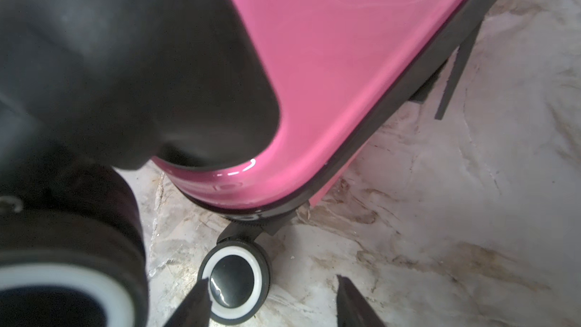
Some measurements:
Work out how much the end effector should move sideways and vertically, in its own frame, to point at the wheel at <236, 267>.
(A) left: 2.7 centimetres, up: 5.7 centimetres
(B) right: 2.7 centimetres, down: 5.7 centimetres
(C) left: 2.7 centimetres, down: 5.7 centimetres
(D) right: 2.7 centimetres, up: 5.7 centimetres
C
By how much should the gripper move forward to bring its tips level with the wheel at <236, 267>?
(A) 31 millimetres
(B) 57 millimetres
B
